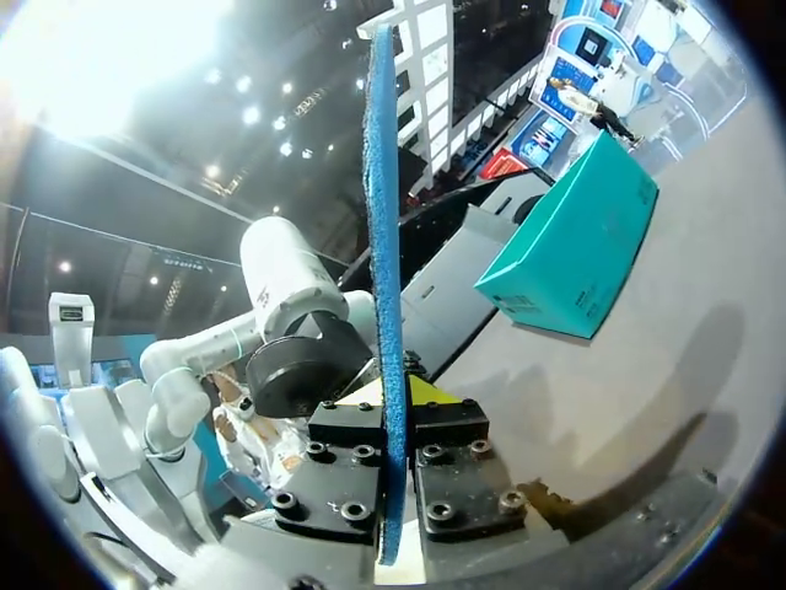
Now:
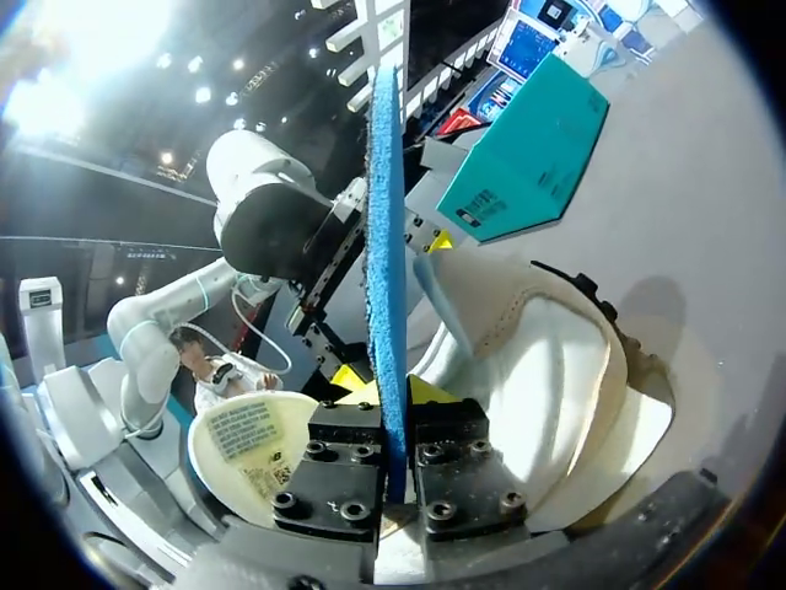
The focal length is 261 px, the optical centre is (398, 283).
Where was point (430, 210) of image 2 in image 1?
[469, 257]
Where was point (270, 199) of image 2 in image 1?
[305, 375]
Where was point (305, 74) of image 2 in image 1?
[352, 104]
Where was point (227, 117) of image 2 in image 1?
[274, 140]
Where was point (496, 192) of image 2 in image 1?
[532, 300]
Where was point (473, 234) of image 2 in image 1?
[508, 314]
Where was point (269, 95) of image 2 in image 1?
[316, 122]
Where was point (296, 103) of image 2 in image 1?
[343, 132]
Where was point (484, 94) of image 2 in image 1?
[526, 133]
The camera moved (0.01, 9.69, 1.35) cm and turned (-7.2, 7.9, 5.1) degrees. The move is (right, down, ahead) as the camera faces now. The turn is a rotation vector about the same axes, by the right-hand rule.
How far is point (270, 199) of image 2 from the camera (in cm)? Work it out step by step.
Match in image 1: (305, 375)
Lens distortion: too large to triangulate
Estimated depth ≈ 13.8 cm
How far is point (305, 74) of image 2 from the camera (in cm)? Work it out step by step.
Match in image 1: (352, 104)
Lens distortion: too large to triangulate
Estimated depth ≈ 349.1 cm
